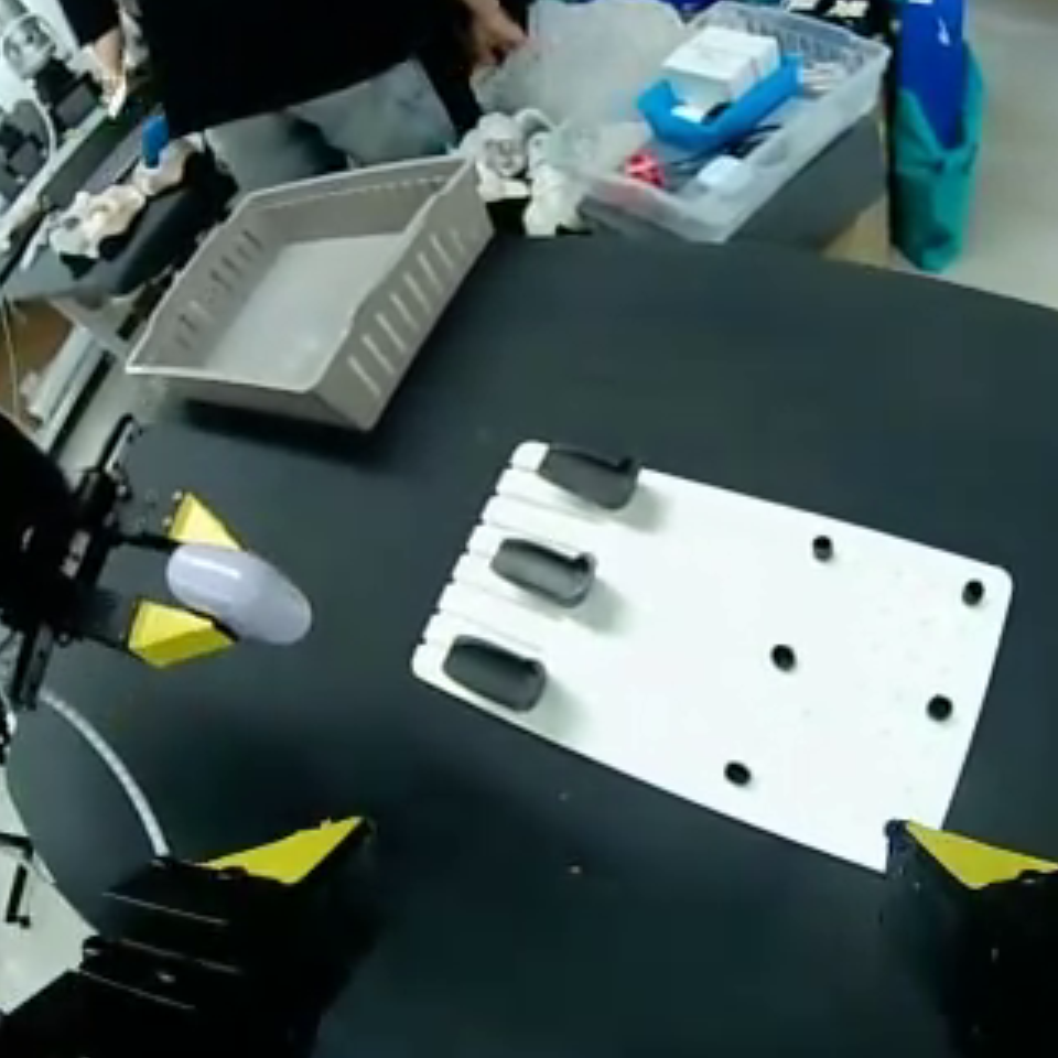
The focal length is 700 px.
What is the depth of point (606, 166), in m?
0.680
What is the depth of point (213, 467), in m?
0.546
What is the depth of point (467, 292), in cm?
52.4
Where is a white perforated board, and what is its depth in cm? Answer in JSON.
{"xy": [666, 689], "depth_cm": 34.7}
